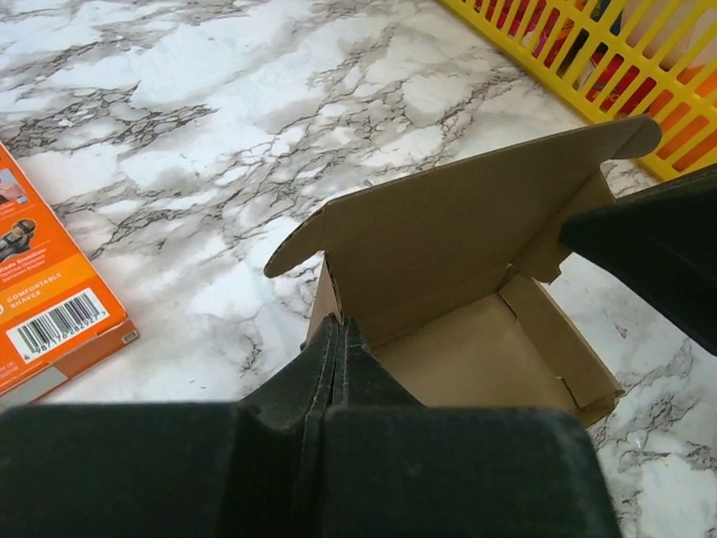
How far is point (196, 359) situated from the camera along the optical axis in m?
0.21

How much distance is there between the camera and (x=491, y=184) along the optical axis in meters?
0.15

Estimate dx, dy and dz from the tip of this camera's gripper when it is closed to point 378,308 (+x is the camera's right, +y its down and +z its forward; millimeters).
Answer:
(14, -3, 47)

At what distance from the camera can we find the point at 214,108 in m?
0.30

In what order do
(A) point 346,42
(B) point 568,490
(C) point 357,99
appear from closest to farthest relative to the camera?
(B) point 568,490 < (C) point 357,99 < (A) point 346,42

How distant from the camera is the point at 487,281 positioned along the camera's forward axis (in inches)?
9.34

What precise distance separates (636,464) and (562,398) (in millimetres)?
47

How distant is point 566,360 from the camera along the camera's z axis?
0.776 ft

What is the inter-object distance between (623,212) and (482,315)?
102 millimetres

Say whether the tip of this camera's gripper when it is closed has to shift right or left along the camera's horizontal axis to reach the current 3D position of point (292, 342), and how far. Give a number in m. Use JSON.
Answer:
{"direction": "left", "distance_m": 0.029}

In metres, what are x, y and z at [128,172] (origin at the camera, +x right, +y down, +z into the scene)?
(-0.141, -0.062, 0.262)

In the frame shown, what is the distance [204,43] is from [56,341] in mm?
257

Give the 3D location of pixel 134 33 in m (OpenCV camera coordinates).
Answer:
(-0.171, -0.183, 0.328)

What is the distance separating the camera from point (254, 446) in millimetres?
42

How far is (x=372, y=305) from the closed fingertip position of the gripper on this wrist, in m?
0.04

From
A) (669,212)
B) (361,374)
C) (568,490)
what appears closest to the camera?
(568,490)

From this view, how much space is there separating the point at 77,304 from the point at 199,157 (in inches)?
4.89

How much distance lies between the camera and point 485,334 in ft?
0.81

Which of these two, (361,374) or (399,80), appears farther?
(399,80)

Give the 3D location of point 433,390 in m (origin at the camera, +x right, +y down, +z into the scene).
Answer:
(0.037, 0.060, 0.226)

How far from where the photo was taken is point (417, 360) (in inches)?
9.13

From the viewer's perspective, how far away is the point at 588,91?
346 millimetres

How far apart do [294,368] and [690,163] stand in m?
0.34

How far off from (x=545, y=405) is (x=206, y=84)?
0.30m

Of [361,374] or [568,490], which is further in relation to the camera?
[361,374]

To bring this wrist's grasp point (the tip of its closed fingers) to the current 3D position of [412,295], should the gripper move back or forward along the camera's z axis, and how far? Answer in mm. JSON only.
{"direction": "forward", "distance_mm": 52}
